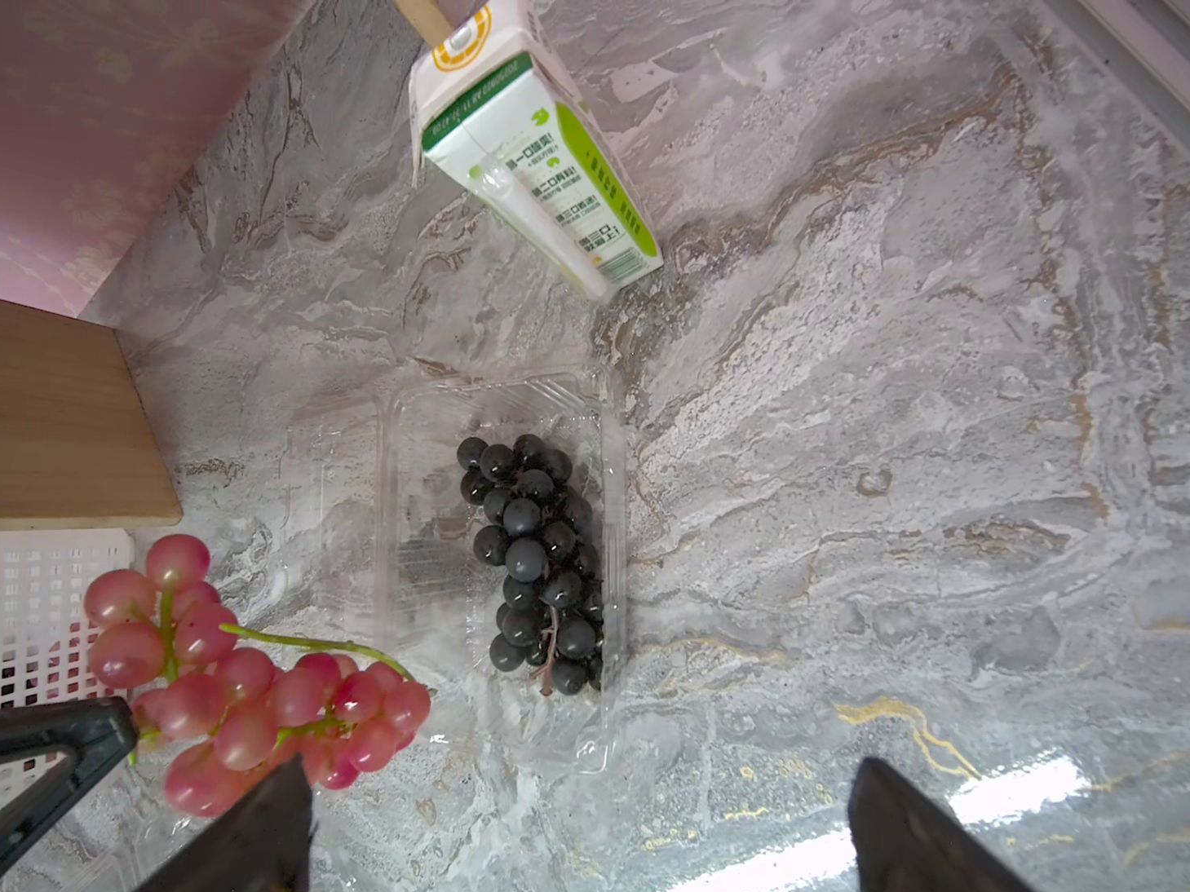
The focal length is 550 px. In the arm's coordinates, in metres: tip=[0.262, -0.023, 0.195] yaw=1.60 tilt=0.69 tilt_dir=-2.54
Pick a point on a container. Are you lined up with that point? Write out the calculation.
Container: at (550, 735)
Going straight down, the gripper lands at: (732, 631)
Offset right in the image ≈ -0.099 m
Offset up in the image ≈ -0.059 m
Image right, in the arm's axes = (cos(yaw), sin(yaw)) = (cos(1.60), sin(1.60)) = (-0.029, 1.000)
Image up, in the arm's axes = (-sin(yaw), cos(yaw)) = (-1.000, -0.029)
Move = offset right · image right + offset up · image up = -0.099 · (-0.029, 1.000) + (-0.059) · (-1.000, -0.029) = (0.062, -0.097) m
Target = tip + move = (0.262, -0.023) + (0.062, -0.097) = (0.324, -0.120) m
Distance to move = √(0.062² + (-0.097)²) = 0.115 m
Lined up (within 0.02 m)? 0.115 ≥ 0.02, so no
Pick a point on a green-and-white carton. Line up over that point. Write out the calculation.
Green-and-white carton: at (507, 130)
Going straight down, the gripper lands at: (732, 631)
Offset right in the image ≈ -0.044 m
Offset up in the image ≈ 0.160 m
Image right, in the arm's axes = (cos(yaw), sin(yaw)) = (cos(1.60), sin(1.60)) = (-0.029, 1.000)
Image up, in the arm's axes = (-sin(yaw), cos(yaw)) = (-1.000, -0.029)
Move = offset right · image right + offset up · image up = -0.044 · (-0.029, 1.000) + 0.160 · (-1.000, -0.029) = (-0.159, -0.049) m
Target = tip + move = (0.262, -0.023) + (-0.159, -0.049) = (0.103, -0.072) m
Distance to move = √((-0.159)² + (-0.049)²) = 0.166 m
Lined up to begin with (within 0.02 m)? 0.166 ≥ 0.02, so no
